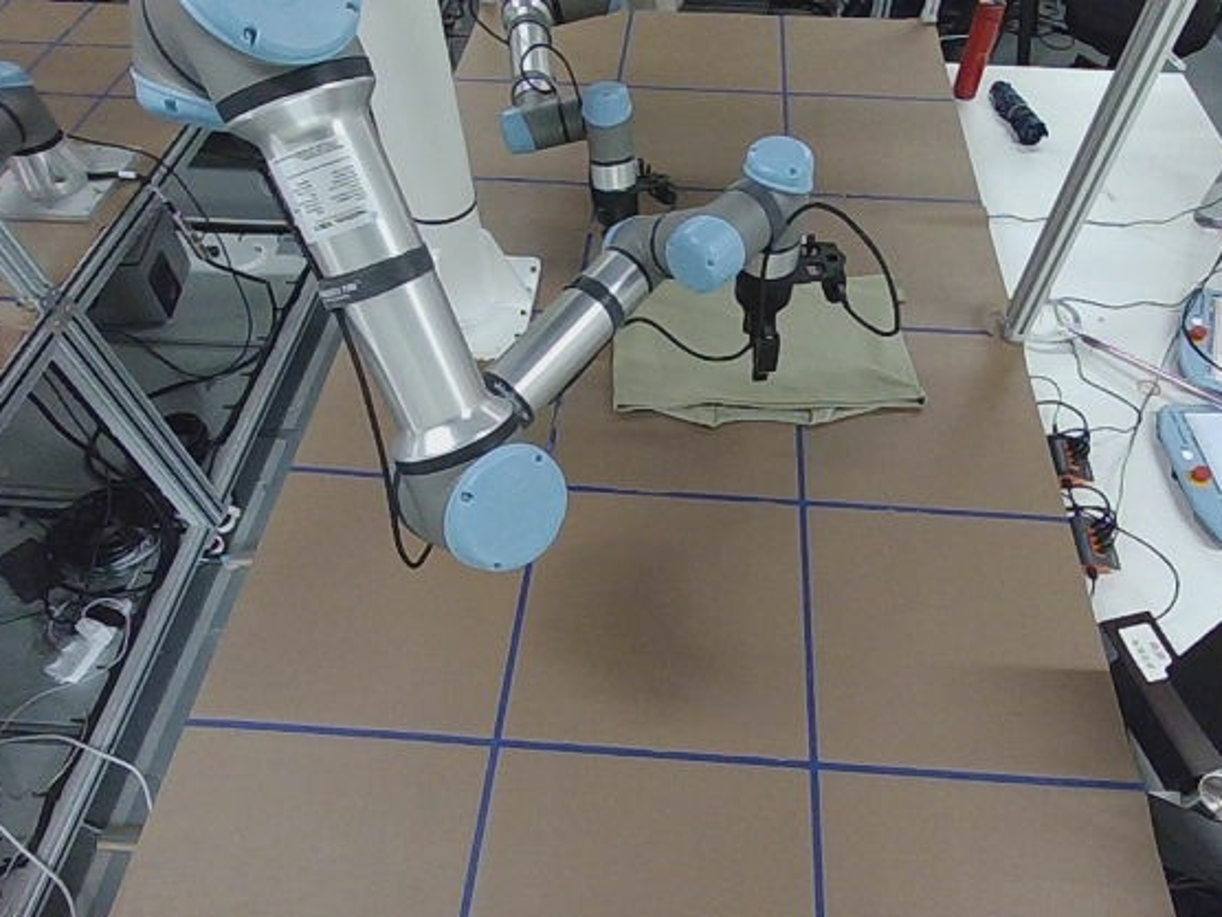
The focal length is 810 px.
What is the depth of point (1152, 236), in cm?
178.9
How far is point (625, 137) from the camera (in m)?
1.31
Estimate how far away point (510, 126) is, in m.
1.37
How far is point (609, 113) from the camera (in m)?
1.27
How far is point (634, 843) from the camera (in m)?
0.95
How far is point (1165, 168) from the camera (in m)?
1.95
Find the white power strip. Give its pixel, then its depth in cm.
(89, 643), 186.2 cm
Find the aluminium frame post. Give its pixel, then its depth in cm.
(1154, 38), 101.7 cm
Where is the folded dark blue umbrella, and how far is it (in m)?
(1007, 102), 2.043 m
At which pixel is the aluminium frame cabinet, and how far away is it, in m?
(121, 438), 1.807 m
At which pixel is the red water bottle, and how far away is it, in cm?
(985, 34), 198.8 cm
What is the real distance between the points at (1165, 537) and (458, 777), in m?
1.17
